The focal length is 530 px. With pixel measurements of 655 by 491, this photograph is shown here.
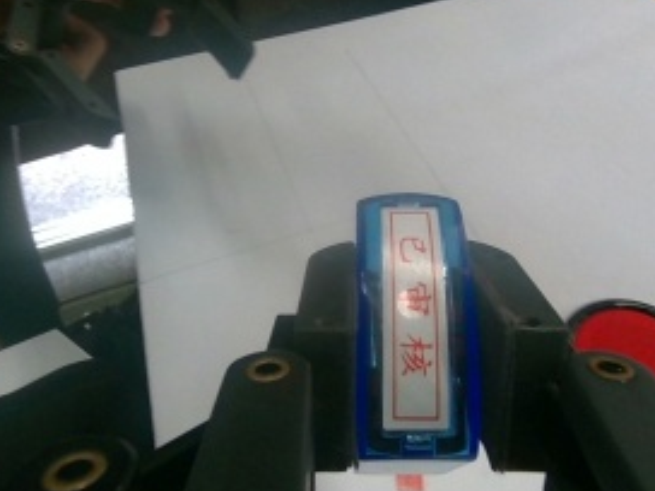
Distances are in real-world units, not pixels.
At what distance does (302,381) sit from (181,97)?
0.420 metres

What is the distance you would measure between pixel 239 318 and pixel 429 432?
22.0cm

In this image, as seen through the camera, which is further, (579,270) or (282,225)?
(282,225)

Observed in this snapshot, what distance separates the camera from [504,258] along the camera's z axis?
3.78 inches

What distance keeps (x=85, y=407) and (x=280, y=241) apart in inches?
5.58

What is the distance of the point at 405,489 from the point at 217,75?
0.371m

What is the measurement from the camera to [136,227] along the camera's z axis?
35.1 centimetres

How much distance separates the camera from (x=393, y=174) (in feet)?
1.171

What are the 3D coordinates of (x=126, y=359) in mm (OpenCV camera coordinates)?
(-126, 73, 337)

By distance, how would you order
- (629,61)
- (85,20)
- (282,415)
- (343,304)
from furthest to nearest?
(629,61)
(85,20)
(343,304)
(282,415)

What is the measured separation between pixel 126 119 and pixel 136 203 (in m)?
0.103

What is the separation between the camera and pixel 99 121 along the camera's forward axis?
0.815 feet

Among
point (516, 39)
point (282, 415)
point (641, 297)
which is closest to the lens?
point (282, 415)

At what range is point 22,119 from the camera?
367 millimetres

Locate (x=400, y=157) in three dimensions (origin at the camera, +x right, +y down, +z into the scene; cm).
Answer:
(5.2, -6.2, 36.7)

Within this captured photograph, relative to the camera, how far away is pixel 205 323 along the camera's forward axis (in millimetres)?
294

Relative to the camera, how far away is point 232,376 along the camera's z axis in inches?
2.76

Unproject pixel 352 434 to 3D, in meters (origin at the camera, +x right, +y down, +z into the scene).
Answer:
(0.004, 0.029, 0.079)

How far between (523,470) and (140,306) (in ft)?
0.878

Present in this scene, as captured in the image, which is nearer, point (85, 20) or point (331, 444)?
point (331, 444)

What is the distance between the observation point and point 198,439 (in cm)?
7.1

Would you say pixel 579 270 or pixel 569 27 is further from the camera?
pixel 569 27

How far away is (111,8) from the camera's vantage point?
0.292 metres
